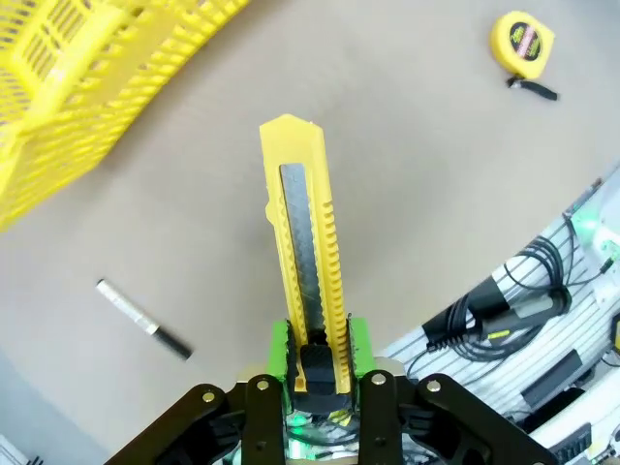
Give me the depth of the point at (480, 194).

31.1 cm.

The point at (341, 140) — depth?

29.9 cm.

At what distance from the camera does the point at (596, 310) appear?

51.9 cm.

